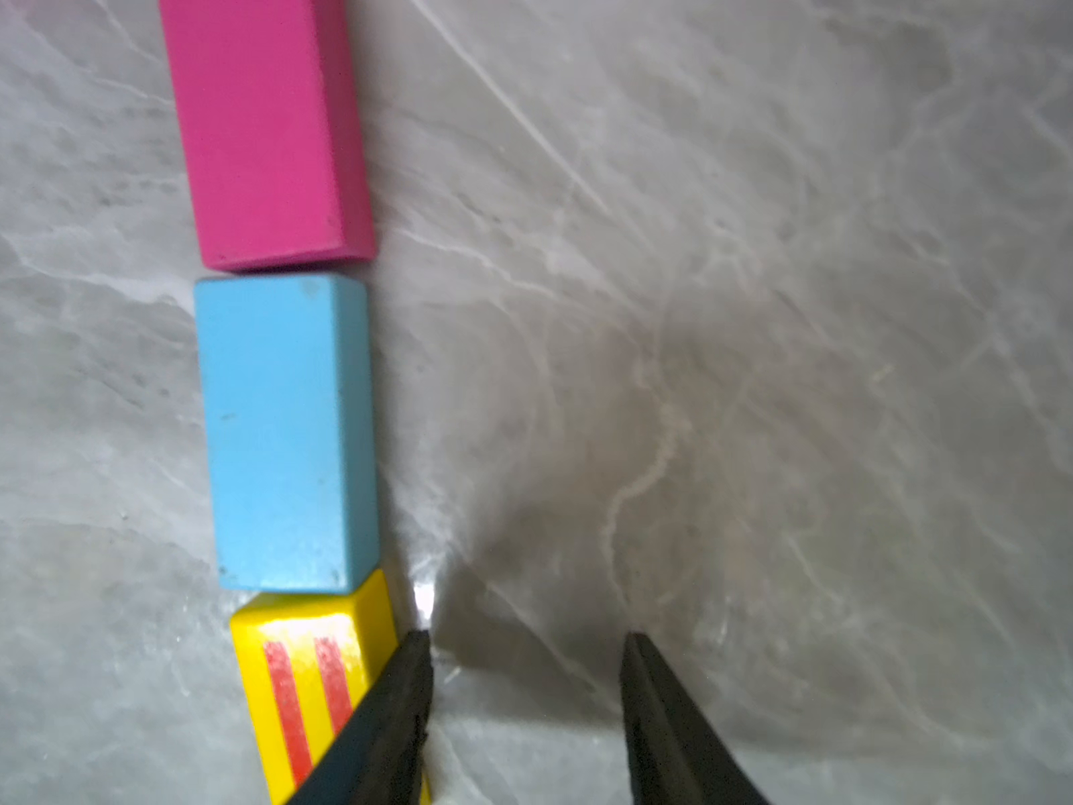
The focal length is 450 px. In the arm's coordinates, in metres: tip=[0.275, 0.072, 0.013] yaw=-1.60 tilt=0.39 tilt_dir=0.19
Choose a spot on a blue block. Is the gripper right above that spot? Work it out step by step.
Blue block: at (283, 331)
Where the gripper would land: (532, 638)
Error right in the picture: about -0.046 m
Error up in the picture: about 0.063 m
Picture right, in the arm's axes = (cos(yaw), sin(yaw)) = (cos(-1.60), sin(-1.60)) = (-0.029, -1.000)
Picture up, in the arm's axes = (-sin(yaw), cos(yaw)) = (1.000, -0.029)
Move = error right * picture right + error up * picture up = -0.046 * (-0.029, -1.000) + 0.063 * (1.000, -0.029) = (0.064, 0.044) m
Goal = tip + move = (0.275, 0.072) + (0.064, 0.044) = (0.339, 0.116) m
Length of the move = sqrt(0.064^2 + 0.044^2) = 0.078 m
Lined up (within 0.02 m)? 0.078 >= 0.02, so no
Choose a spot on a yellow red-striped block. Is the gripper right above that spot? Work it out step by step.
Yellow red-striped block: at (314, 644)
Where the gripper would land: (532, 638)
Error right in the picture: about -0.043 m
Error up in the picture: about 0.005 m
Picture right, in the arm's axes = (cos(yaw), sin(yaw)) = (cos(-1.60), sin(-1.60)) = (-0.029, -1.000)
Picture up, in the arm's axes = (-sin(yaw), cos(yaw)) = (1.000, -0.029)
Move = error right * picture right + error up * picture up = -0.043 * (-0.029, -1.000) + 0.005 * (1.000, -0.029) = (0.006, 0.043) m
Goal = tip + move = (0.275, 0.072) + (0.006, 0.043) = (0.281, 0.115) m
Length of the move = sqrt(0.006^2 + 0.043^2) = 0.043 m
Lined up (within 0.02 m)? 0.043 >= 0.02, so no
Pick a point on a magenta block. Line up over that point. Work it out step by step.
Magenta block: at (260, 57)
Where the gripper would land: (532, 638)
Error right in the picture: about -0.047 m
Error up in the picture: about 0.107 m
Picture right, in the arm's axes = (cos(yaw), sin(yaw)) = (cos(-1.60), sin(-1.60)) = (-0.029, -1.000)
Picture up, in the arm's axes = (-sin(yaw), cos(yaw)) = (1.000, -0.029)
Move = error right * picture right + error up * picture up = -0.047 * (-0.029, -1.000) + 0.107 * (1.000, -0.029) = (0.108, 0.044) m
Goal = tip + move = (0.275, 0.072) + (0.108, 0.044) = (0.383, 0.116) m
Length of the move = sqrt(0.108^2 + 0.044^2) = 0.117 m
Lined up before moving (within 0.02 m)? 0.117 >= 0.02, so no
